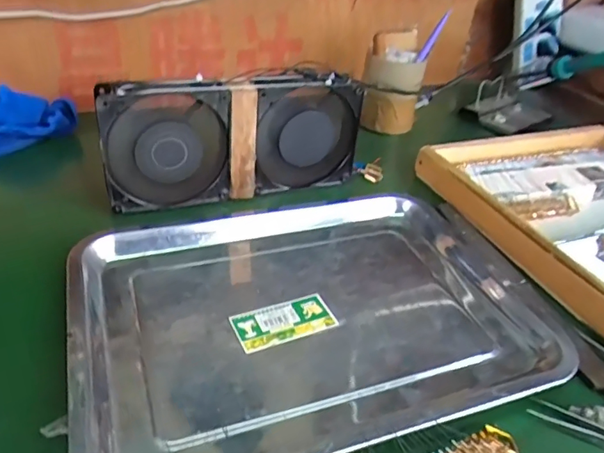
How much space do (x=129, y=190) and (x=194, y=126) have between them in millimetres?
90

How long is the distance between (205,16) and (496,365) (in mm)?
581

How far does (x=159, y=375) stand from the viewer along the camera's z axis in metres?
0.356

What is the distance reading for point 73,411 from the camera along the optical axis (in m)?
0.307

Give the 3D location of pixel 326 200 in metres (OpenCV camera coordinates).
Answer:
(0.029, -0.031, 0.611)

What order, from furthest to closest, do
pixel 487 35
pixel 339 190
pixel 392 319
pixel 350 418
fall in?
1. pixel 487 35
2. pixel 339 190
3. pixel 392 319
4. pixel 350 418

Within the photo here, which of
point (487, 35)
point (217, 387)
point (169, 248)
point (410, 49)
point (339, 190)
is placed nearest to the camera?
point (217, 387)

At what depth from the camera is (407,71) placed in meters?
0.704

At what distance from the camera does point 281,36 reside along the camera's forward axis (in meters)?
0.762

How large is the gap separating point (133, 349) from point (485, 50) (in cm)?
84.3

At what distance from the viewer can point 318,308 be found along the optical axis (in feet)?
1.387

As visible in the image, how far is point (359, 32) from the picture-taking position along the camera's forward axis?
0.828 m

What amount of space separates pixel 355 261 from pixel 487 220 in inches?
5.84

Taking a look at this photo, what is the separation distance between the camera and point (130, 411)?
0.332 m

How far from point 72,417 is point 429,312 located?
0.891 feet

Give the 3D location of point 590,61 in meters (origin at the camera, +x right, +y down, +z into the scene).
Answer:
(0.447, -0.255, 0.792)

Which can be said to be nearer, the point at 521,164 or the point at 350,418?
the point at 350,418

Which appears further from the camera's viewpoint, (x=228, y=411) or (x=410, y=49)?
(x=410, y=49)

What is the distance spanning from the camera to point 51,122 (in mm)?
624

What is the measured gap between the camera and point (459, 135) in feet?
2.672

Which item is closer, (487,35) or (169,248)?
(169,248)

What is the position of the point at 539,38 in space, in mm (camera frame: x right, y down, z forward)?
(429, -340, 924)

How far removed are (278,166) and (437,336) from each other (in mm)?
259
